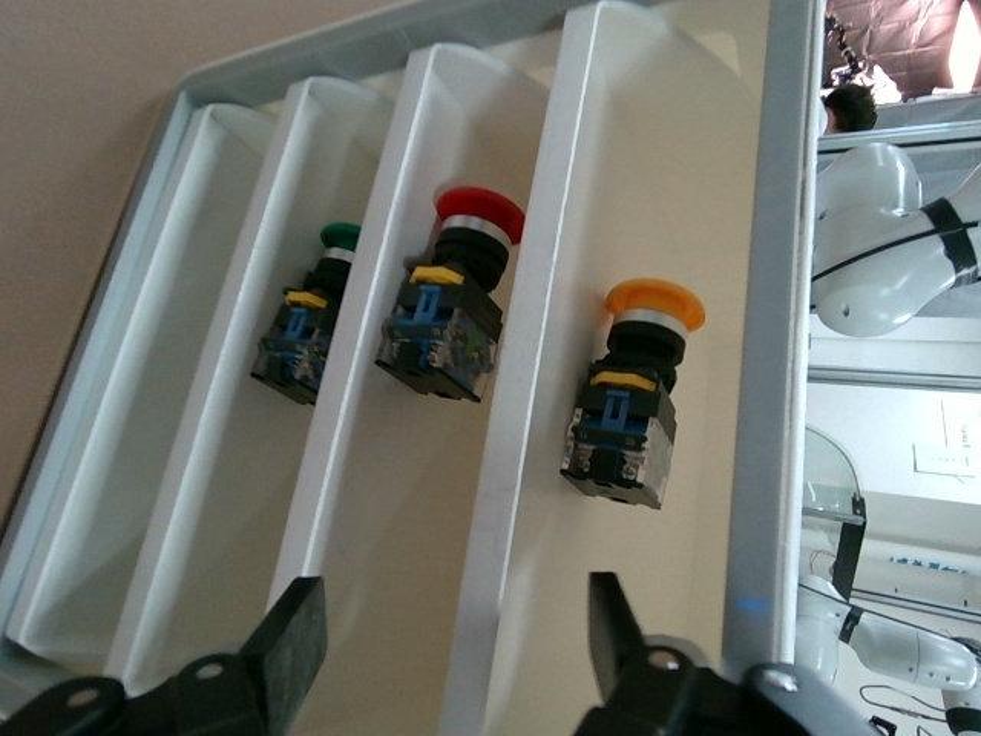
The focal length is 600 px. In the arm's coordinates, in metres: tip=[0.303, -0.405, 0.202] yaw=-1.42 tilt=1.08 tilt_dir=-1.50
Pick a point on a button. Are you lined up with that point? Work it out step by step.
Button: pixel (629, 407)
Where the gripper would land, going straight down: (322, 560)
Gap right in the picture ≈ 0.064 m
Gap up in the picture ≈ 0.044 m
Picture right, in the arm's axes = (cos(yaw), sin(yaw)) = (cos(-1.42), sin(-1.42)) = (0.150, -0.989)
Picture up, in the arm's axes = (-sin(yaw), cos(yaw)) = (0.989, 0.150)
Move = gap right × picture right + gap up × picture up = 0.064 × (0.150, -0.989) + 0.044 × (0.989, 0.150) = (0.053, -0.057) m
New position = tip + move = (0.303, -0.405) + (0.053, -0.057) = (0.356, -0.462) m
Distance to move = √(0.053² + (-0.057)²) = 0.078 m
Lined up (within 0.02 m)? 0.078 ≥ 0.02, so no
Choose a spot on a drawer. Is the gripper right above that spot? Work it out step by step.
Drawer: pixel (675, 92)
Where the gripper would land, going straight down: (322, 560)
Gap right in the picture ≈ 0.105 m
Gap up in the picture ≈ 0.153 m
Picture right, in the arm's axes = (cos(yaw), sin(yaw)) = (cos(-1.42), sin(-1.42)) = (0.150, -0.989)
Picture up, in the arm's axes = (-sin(yaw), cos(yaw)) = (0.989, 0.150)
Move = gap right × picture right + gap up × picture up = 0.105 × (0.150, -0.989) + 0.153 × (0.989, 0.150) = (0.167, -0.081) m
New position = tip + move = (0.303, -0.405) + (0.167, -0.081) = (0.470, -0.486) m
Distance to move = √(0.167² + (-0.081)²) = 0.186 m
Lined up (within 0.02 m)? 0.186 ≥ 0.02, so no
